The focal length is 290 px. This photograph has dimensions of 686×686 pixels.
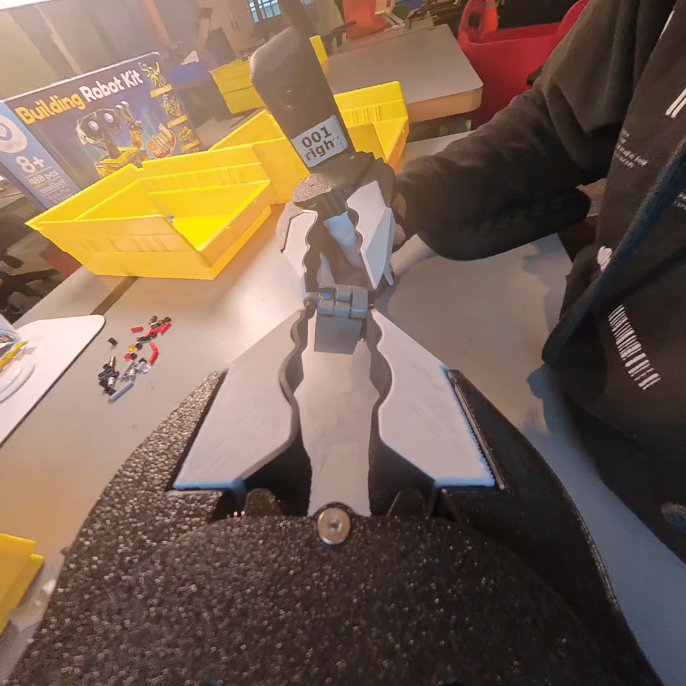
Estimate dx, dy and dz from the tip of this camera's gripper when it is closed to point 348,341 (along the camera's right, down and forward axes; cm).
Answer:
(0.3, 1.3, 0.6)

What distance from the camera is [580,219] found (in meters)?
0.318

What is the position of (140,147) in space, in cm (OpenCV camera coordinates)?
(-38.2, -36.8, 54.3)

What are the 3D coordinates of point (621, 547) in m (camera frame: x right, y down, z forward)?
(0.146, 0.108, 0.151)

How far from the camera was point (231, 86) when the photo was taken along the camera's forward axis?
0.826 m

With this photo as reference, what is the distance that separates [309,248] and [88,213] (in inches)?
20.26

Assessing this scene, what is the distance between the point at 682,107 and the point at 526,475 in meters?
0.217

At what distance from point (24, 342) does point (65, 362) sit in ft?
0.309

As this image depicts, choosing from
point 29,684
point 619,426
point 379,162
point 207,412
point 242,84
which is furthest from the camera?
point 242,84

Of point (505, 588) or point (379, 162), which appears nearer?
point (505, 588)

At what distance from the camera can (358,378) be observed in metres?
0.254

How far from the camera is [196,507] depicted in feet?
0.191

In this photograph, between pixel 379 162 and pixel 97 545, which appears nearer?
pixel 97 545

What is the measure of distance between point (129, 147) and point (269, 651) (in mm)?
743

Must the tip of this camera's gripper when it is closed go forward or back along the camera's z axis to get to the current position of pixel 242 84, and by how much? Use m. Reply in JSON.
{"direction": "forward", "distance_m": 0.664}

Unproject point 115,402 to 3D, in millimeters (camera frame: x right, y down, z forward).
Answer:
(-234, 61, 296)

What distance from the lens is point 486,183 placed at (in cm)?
30.9

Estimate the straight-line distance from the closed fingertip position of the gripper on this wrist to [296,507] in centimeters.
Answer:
13.7

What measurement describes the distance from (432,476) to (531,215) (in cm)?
35.5

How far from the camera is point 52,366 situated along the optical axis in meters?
0.351

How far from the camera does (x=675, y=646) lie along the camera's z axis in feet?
0.418

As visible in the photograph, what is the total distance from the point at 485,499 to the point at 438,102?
693mm

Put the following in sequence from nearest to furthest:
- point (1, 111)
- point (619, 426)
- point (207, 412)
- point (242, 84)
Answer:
point (207, 412)
point (619, 426)
point (1, 111)
point (242, 84)

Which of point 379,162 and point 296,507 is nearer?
point 296,507

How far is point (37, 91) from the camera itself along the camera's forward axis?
427 millimetres

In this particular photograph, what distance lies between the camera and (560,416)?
199 millimetres

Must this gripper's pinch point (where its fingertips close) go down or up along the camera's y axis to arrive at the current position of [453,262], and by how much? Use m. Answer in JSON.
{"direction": "up", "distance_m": 0.076}
